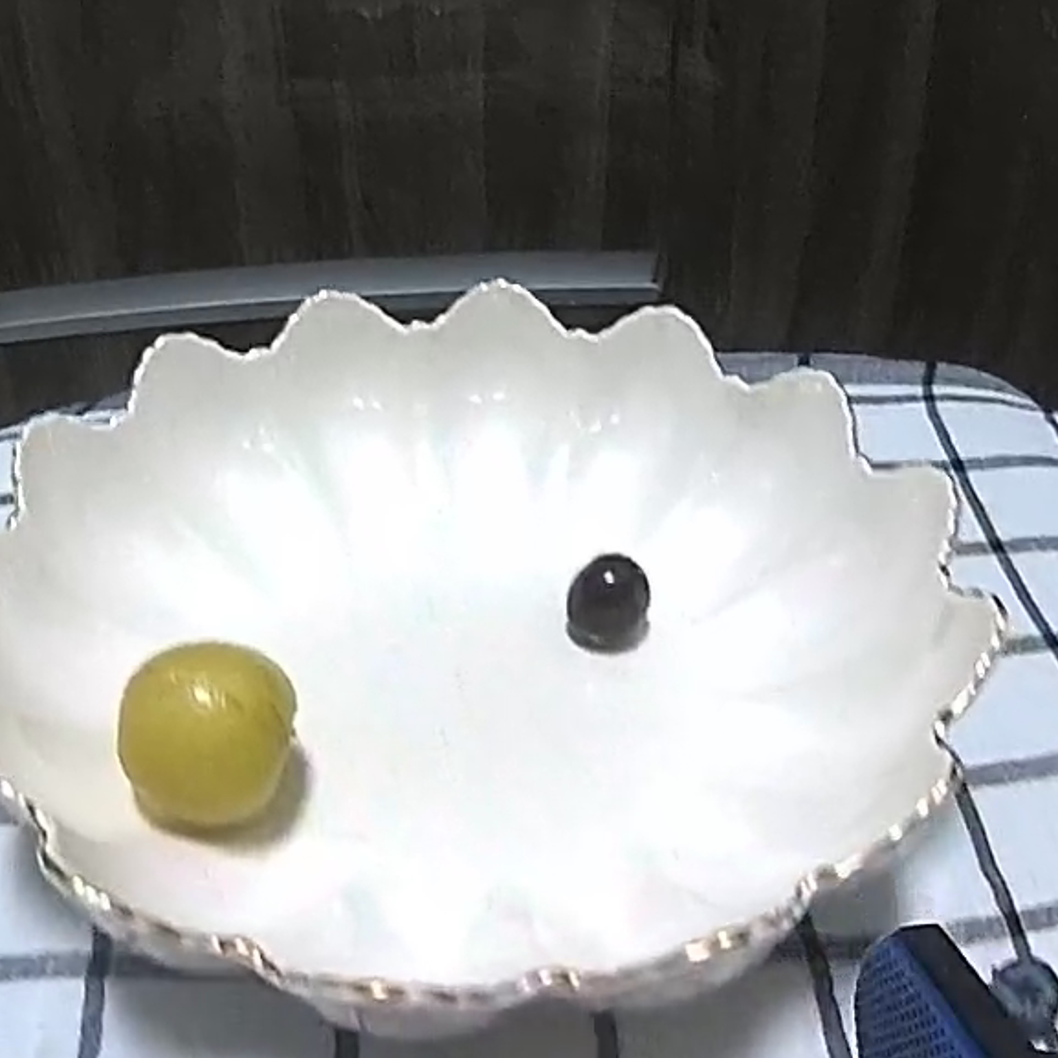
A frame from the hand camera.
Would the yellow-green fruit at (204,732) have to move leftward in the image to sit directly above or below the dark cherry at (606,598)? no
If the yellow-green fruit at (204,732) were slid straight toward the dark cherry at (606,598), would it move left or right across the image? right
